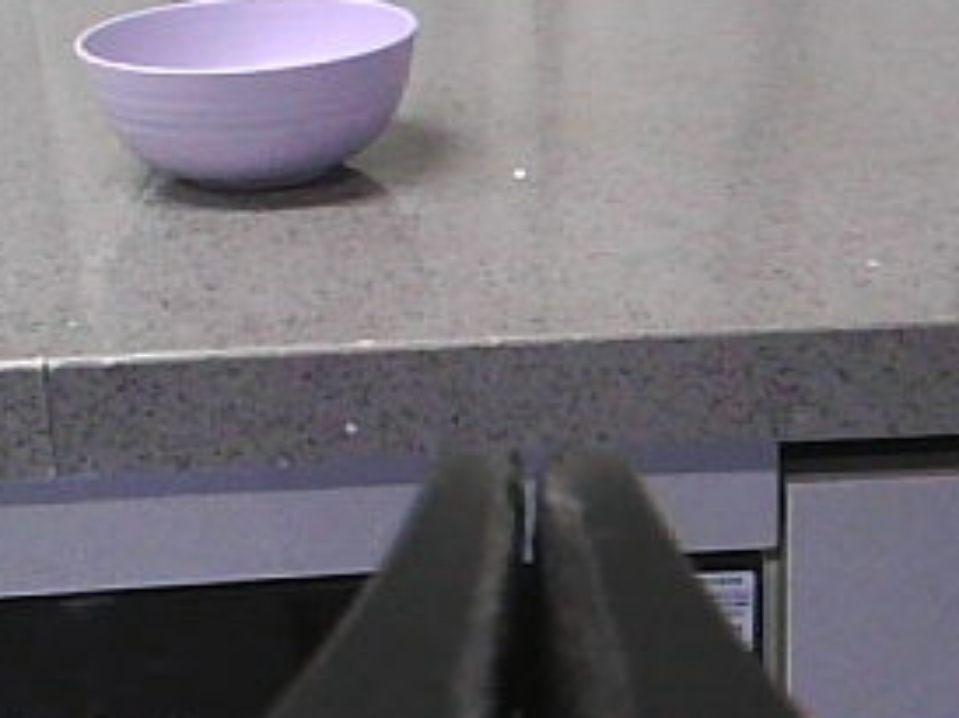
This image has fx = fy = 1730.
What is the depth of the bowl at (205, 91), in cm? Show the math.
Real size ≈ 11.2 cm
Opposite edges: (96, 91), (400, 91)
Size in the image = 400 - 96 = 304 px
Distance = focal length * real size / size in the image = 1730 * 11.2 / 304 = 63.7 cm
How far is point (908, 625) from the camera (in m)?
0.576
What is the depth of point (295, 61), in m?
0.732
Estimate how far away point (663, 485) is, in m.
0.557
